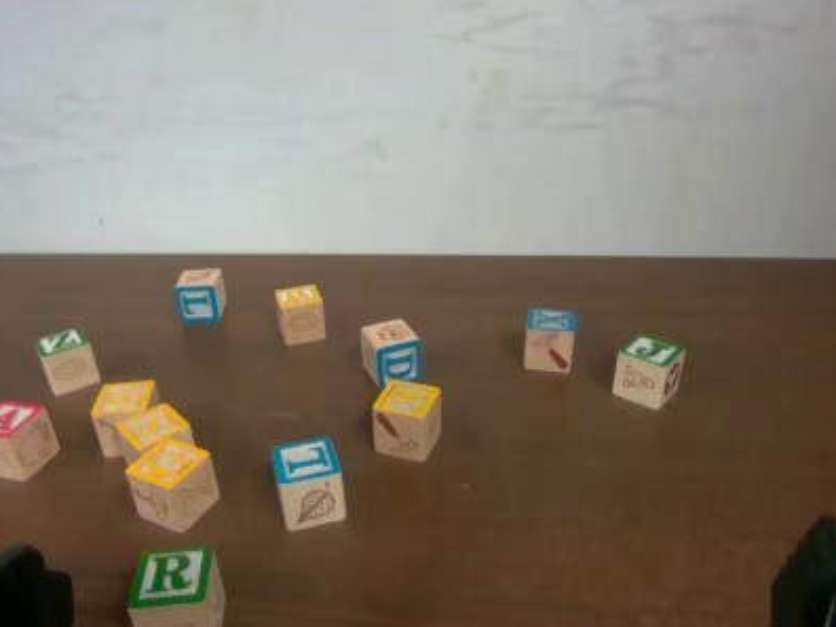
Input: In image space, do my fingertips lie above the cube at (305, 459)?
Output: No.
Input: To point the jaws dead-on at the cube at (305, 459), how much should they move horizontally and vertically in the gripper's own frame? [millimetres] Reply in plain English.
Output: The gripper should go 42 mm to the left and 123 mm down.
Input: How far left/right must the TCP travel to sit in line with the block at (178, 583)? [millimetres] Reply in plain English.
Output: 85 mm to the left, more or less.
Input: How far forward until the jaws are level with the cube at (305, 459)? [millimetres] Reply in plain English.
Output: That'd be 210 mm.
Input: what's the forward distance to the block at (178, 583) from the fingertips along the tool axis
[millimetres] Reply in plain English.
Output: Close to 136 mm.
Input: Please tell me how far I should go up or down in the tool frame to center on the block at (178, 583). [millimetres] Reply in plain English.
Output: Go 133 mm down.
